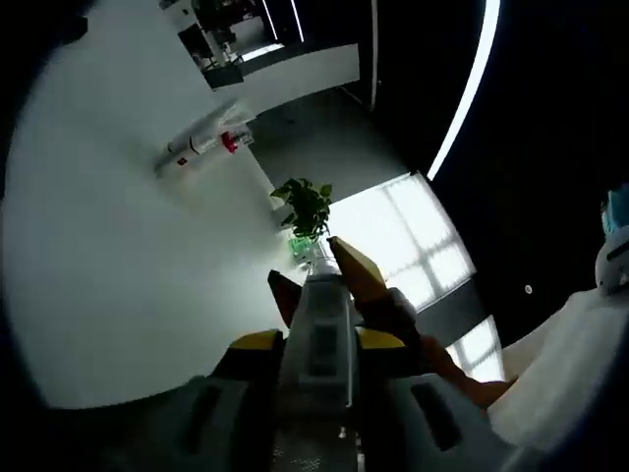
> what is the distance from camera to point (x=256, y=71) minus the distance to the potted plant near (x=307, y=211)
(in m)
0.81
> Hey, which is nearer the camera, point (x=211, y=232) or point (x=370, y=245)?
point (x=211, y=232)
> What distance separates point (x=425, y=263) from the camera, in m?
2.41
> Distance of point (x=285, y=143) from the lens, in m?
3.03
> What distance separates point (x=285, y=143) from the potted plant near (x=307, y=211), in m?
2.35
> camera distance: point (x=274, y=206) less than point (x=374, y=237)?
Yes.
> Calculate the distance from point (x=256, y=71) to point (x=370, y=245). (in m)
2.74
